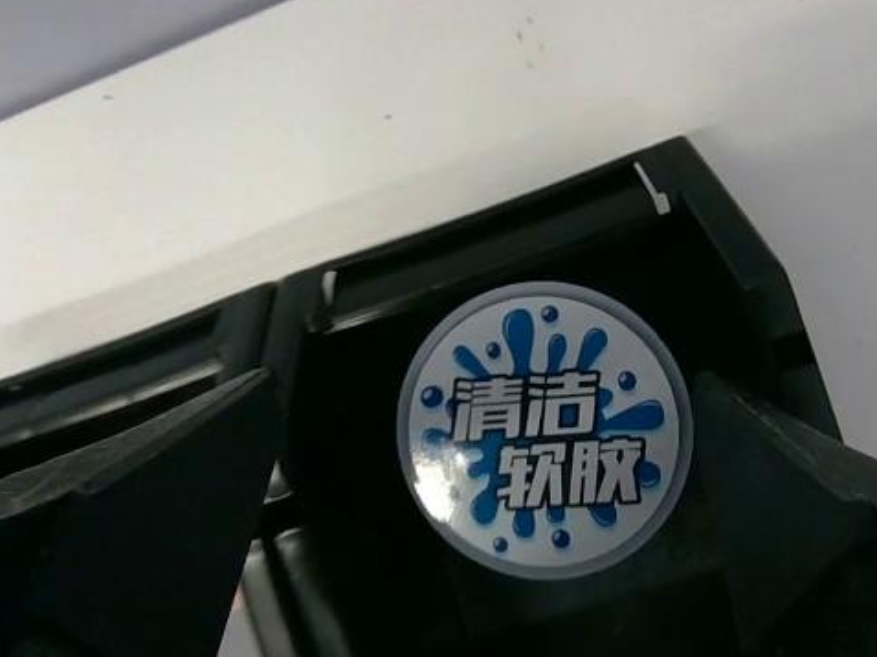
[INFO] fingertips to the tray @ (x=479, y=239) along approach axis: 52 mm
[INFO] end effector lateral offset to the tray @ (x=479, y=239): 3 mm left
